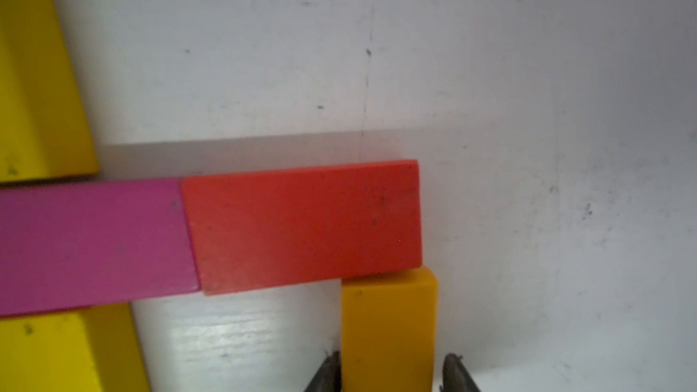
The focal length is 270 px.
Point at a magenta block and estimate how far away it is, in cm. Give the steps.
Pixel: (94, 241)
Edges: (89, 183), (100, 304)
Size in the image = √((100 − 89)² + (304 − 183)²) = 121 px
True size ≈ 2.6 cm
Distance = focal length × true size / size in the image = 270 × 2.6 / 121 = 5.8 cm
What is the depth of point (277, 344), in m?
0.089
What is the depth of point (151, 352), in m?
0.082
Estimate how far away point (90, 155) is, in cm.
6.7
